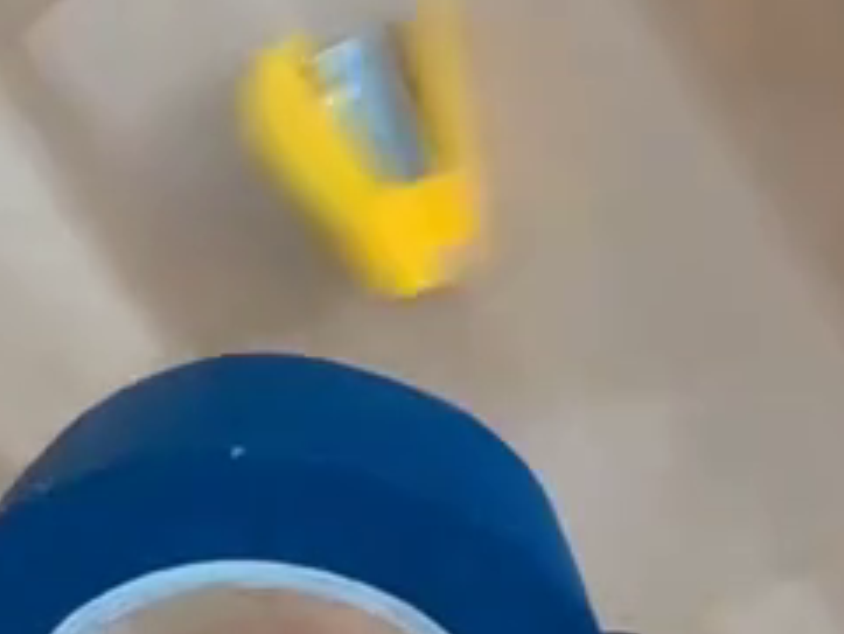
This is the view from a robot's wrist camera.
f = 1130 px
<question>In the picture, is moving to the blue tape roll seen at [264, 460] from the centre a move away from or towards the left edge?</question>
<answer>towards</answer>
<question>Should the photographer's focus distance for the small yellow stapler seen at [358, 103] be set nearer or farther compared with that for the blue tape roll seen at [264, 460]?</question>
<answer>farther</answer>
